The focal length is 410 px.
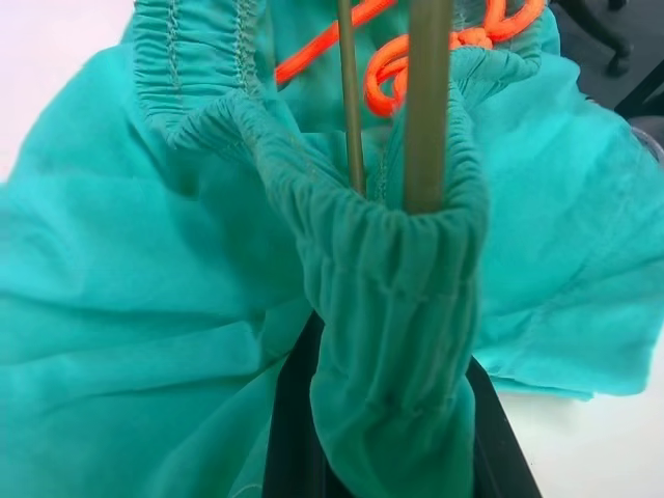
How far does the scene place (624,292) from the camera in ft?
0.34

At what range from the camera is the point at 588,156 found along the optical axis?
4.42 inches

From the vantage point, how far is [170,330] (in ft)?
0.32

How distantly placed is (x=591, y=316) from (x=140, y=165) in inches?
4.95

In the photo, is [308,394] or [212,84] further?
[212,84]

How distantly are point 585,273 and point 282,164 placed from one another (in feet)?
0.29

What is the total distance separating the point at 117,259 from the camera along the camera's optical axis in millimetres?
98

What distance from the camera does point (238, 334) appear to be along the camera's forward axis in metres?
0.10

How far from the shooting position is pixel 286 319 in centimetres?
9.9

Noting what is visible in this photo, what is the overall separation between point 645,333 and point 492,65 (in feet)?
0.26

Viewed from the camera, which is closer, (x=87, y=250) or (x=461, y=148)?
(x=461, y=148)

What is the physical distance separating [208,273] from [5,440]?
2.35 inches

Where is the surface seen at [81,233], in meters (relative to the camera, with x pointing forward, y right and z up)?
(0.100, -0.062, 0.004)

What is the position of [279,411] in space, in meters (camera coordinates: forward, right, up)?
(0.060, -0.008, -0.024)

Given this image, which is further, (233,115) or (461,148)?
(233,115)

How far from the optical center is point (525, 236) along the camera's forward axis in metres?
0.11

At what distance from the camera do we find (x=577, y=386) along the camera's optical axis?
107 mm

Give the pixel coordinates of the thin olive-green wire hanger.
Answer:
(429, 104)
